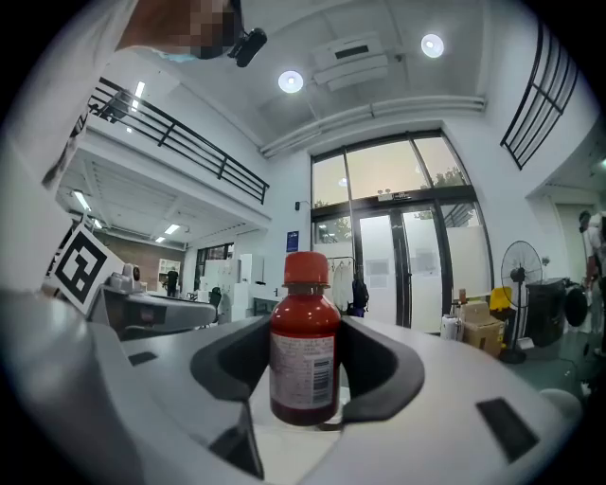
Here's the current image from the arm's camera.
how far away is the spot at pixel (x=329, y=317) from the camera in this shot Answer: 0.08 m.
What's the length of the vector from the bottle @ (x=305, y=353) to the spot at pixel (x=434, y=287)? Answer: 2.94 m.
What's the range from the camera to the bottle @ (x=305, y=353)? Answer: 0.07 m.
Estimate the distance from the camera to the spot at pixel (x=358, y=186). Answer: 2.93 m.
The spot at pixel (x=228, y=249) is how far from the camera? Answer: 4.39 m.
How far is it from the spot at pixel (x=309, y=207) over to the spot at pixel (x=329, y=317)? Answer: 3.32 m.
What's the depth to the spot at pixel (x=309, y=207)? Answer: 3.27 m.
State how much farther from the camera the spot at pixel (x=214, y=210) is than the spot at pixel (x=434, y=287). Answer: 0.58 m.
